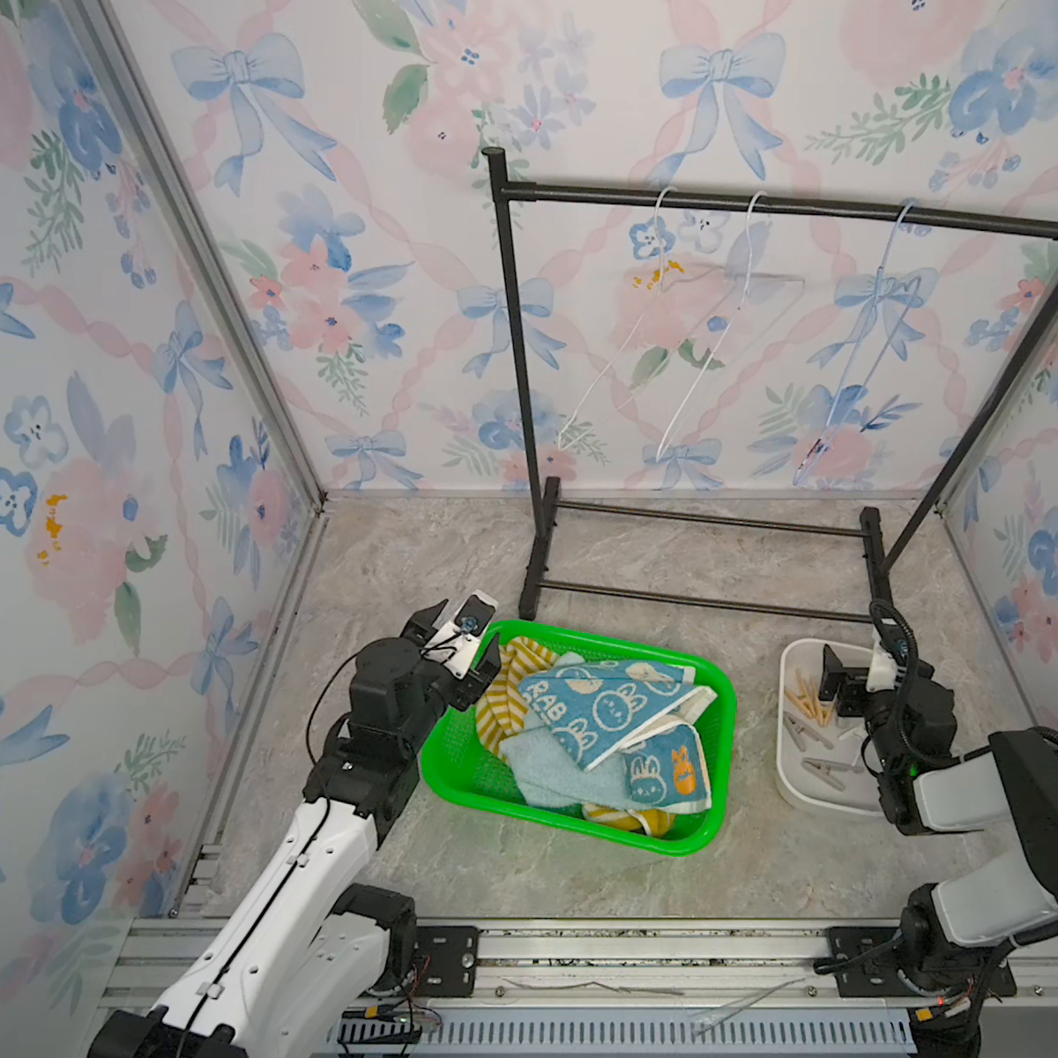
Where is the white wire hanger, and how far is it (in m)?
(697, 459), 1.218 m
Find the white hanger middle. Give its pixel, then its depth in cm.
(748, 294), 97.5 cm
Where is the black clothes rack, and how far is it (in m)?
(535, 587), 1.084 m
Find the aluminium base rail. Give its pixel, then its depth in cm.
(443, 987), 74.0 cm
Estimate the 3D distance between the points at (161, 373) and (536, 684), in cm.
61.9
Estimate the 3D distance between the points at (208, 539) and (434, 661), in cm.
48.4
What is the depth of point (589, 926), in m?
0.79
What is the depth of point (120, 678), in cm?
74.9
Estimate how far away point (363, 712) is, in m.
0.59
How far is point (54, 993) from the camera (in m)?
0.67
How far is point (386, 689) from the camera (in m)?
0.58
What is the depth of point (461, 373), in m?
1.08
